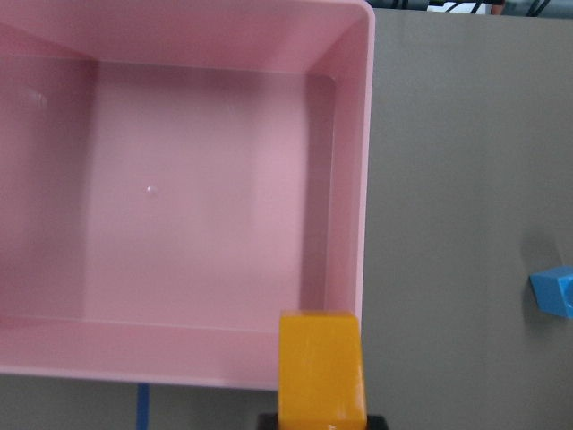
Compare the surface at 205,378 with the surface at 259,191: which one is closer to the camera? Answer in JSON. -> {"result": "surface at 205,378"}
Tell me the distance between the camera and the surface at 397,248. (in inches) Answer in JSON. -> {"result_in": 13.9}
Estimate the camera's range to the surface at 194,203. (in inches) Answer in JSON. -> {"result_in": 13.8}
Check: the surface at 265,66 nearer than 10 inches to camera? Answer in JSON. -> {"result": false}
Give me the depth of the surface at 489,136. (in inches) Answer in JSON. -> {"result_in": 14.2}
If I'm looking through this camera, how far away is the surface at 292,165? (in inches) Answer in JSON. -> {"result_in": 13.9}
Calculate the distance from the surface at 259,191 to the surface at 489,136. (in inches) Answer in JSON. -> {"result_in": 8.1}
